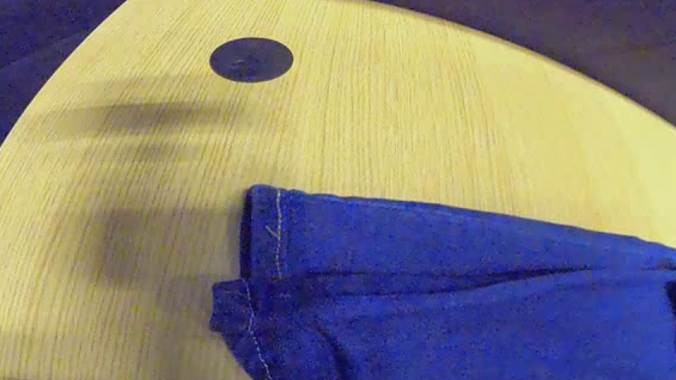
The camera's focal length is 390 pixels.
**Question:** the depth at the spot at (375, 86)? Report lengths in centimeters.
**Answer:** Its depth is about 25.9 cm.

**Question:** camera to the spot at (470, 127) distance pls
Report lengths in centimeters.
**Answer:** 25.9 cm, roughly.

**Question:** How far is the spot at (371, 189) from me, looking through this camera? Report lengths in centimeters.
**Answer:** Approximately 21.0 cm.

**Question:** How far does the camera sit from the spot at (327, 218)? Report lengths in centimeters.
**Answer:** It's about 18.2 cm away.

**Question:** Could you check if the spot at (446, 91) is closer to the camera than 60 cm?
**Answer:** yep

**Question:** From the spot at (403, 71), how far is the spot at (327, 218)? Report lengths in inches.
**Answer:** 6.3 in or so.

